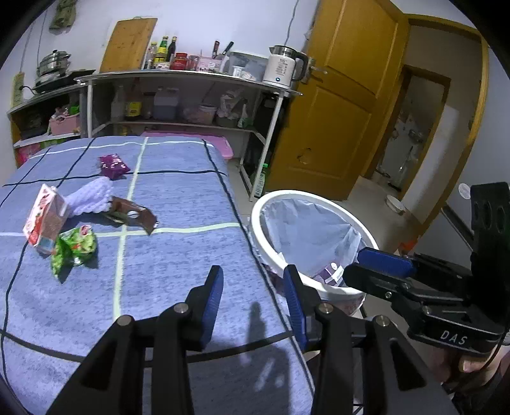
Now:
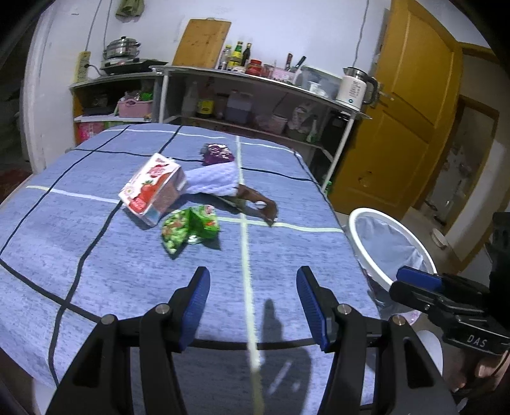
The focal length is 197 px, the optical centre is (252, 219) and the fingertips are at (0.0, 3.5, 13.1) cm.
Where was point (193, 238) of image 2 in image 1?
[77, 260]
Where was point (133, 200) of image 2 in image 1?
[31, 233]
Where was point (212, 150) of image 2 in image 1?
[103, 163]
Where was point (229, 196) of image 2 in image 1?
[104, 211]
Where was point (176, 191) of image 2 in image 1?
[59, 217]
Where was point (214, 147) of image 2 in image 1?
[107, 158]
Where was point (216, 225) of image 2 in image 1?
[87, 246]
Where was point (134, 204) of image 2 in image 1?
[31, 237]
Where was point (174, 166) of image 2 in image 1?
[52, 195]
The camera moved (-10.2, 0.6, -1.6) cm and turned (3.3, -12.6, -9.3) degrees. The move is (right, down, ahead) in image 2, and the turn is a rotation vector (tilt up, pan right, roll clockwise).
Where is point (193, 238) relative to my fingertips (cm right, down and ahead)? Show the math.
Same point in image 1: (77, 260)
Lens distortion: too large to triangulate
Depth by eye ≈ 20.6 cm
Right of the camera = (x - centre x) * depth / focal length = (193 - 252) * 20.6 / 197 = -6.2 cm
Down from the camera = (y - centre y) * depth / focal length = (238 - 219) * 20.6 / 197 = 2.0 cm
From the fingertips = (right, down, depth) - fingertips = (-6.2, 2.0, 20.6) - (0.0, 3.5, 13.1) = (-6.2, -1.5, 7.5) cm
Between the fingers? no
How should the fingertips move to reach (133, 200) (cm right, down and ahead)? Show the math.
Same point in image 1: (31, 233)
Lens distortion: too large to triangulate
Depth by eye ≈ 18.6 cm
Right of the camera ≈ -13.0 cm
Down from the camera ≈ -2.1 cm
From the fingertips = (right, down, depth) - fingertips = (-13.0, -2.1, 18.6) - (0.0, 3.5, 13.1) = (-13.0, -5.6, 5.5) cm
Between the fingers? no
